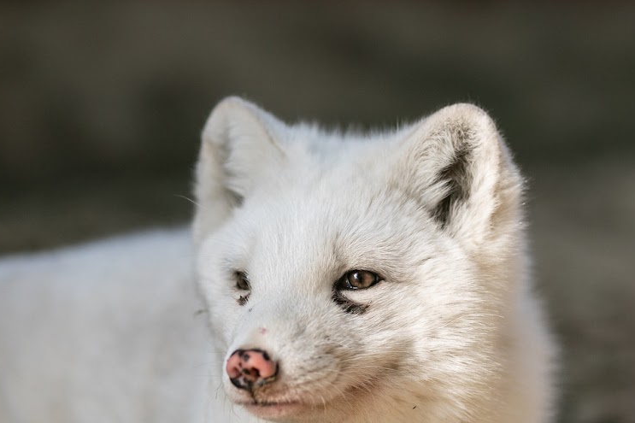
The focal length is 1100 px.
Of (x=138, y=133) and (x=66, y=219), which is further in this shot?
(x=138, y=133)

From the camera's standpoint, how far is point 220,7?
7.57m

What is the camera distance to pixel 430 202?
8.45 feet

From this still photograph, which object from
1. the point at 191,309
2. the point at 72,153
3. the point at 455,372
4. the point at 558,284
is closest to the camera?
the point at 455,372

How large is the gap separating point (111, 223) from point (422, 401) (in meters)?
3.98

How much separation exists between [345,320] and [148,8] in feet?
17.8

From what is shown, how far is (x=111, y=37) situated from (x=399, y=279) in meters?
5.26

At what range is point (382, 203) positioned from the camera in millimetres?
2539

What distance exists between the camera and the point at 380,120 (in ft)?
26.1

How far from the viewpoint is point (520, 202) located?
2.59m

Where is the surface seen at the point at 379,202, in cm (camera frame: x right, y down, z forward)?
(14, -2, 254)

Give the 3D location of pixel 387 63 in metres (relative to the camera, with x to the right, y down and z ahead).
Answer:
(0.51, -1.07, 8.10)

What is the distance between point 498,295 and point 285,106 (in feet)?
17.2

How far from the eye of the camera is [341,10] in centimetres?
796

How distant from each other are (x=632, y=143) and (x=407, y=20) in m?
2.29

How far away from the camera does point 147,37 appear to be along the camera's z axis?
7387 mm

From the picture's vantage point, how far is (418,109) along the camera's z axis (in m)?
8.19

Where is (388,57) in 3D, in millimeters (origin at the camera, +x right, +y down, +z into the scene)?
(517, -1109, 8109)

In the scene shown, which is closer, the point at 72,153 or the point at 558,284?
the point at 558,284

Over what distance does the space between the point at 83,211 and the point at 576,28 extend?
431 cm

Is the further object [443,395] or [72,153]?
[72,153]

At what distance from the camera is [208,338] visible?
2.84 metres

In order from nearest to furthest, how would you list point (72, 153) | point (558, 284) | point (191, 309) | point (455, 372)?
point (455, 372)
point (191, 309)
point (558, 284)
point (72, 153)
